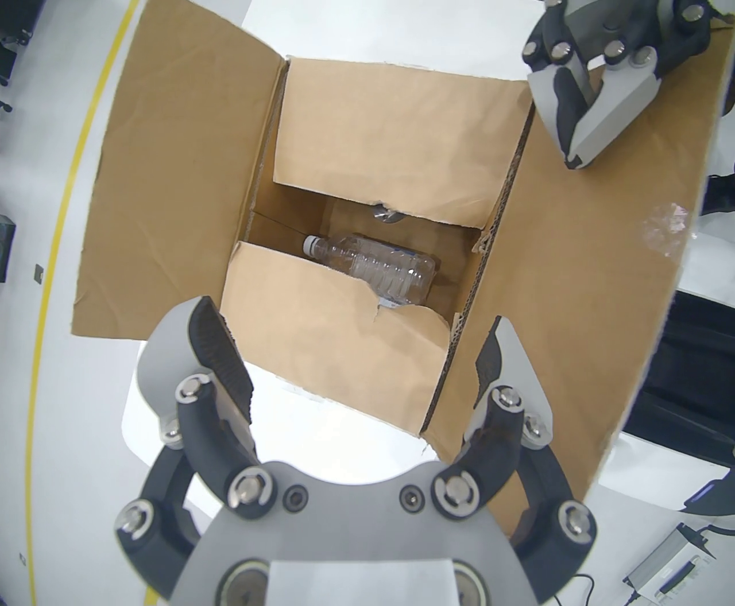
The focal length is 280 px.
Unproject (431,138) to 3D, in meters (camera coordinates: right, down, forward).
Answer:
(0.068, -0.155, 0.248)

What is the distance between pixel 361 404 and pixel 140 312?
0.234 m

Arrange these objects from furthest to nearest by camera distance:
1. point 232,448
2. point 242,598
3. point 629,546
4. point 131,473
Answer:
point 131,473 → point 629,546 → point 232,448 → point 242,598

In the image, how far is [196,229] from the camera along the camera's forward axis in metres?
0.272

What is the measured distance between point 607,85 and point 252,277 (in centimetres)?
31.3

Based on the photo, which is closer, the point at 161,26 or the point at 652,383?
the point at 161,26

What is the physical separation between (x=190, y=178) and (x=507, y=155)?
0.954ft

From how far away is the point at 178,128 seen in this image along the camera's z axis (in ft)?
0.783

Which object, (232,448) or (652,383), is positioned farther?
(652,383)

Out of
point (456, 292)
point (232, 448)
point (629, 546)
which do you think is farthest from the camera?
point (629, 546)

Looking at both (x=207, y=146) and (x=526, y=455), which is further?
(x=207, y=146)

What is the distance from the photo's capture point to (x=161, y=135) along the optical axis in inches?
9.11

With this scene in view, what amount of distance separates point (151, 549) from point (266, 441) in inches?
16.83

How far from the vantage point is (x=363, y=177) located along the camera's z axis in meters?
0.280

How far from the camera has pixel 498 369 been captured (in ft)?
0.336

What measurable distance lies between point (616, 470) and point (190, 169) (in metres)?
0.852

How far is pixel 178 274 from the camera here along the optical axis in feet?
0.894

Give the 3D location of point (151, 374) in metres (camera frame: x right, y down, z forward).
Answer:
(-0.068, 0.023, 0.088)

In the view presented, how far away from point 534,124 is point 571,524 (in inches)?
10.32

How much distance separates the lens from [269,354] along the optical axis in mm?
307

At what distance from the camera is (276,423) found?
1.416 ft

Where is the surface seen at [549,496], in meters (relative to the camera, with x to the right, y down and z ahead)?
(0.052, 0.052, 0.070)

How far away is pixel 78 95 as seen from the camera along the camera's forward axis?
1614 millimetres
